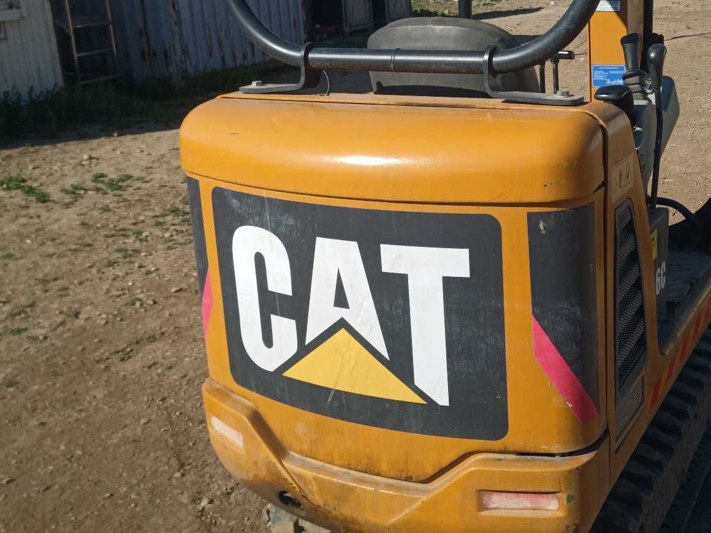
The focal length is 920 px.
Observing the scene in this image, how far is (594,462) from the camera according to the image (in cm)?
242

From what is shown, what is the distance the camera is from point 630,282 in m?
2.67

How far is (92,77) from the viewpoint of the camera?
1261 cm

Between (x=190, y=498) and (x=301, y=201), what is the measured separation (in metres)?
1.99

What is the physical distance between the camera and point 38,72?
10.9m

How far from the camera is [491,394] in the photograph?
242 centimetres

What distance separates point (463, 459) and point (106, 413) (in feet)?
8.92

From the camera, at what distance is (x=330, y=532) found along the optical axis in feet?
10.3

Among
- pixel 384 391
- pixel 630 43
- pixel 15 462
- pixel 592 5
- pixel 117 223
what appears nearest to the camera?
pixel 592 5

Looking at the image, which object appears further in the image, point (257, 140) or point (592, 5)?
point (257, 140)

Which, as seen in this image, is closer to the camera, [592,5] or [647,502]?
[592,5]

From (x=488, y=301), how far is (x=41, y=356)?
12.3 ft

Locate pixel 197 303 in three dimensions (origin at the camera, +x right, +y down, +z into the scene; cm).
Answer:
(-100, 23, 601)

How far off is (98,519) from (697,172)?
237 inches

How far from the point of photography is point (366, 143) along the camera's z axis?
2384 mm

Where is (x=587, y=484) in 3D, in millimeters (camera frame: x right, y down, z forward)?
(608, 570, 2408)

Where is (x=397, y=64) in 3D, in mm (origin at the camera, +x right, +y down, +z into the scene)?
(117, -564, 2547)

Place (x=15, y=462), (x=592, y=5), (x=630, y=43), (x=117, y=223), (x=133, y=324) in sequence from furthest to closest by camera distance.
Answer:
(x=117, y=223), (x=133, y=324), (x=15, y=462), (x=630, y=43), (x=592, y=5)

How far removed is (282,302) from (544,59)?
100 centimetres

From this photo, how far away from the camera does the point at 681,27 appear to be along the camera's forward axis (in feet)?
55.0

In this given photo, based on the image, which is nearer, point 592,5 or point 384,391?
point 592,5

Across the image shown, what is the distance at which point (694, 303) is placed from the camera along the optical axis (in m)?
3.43

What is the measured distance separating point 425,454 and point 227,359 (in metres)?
0.73
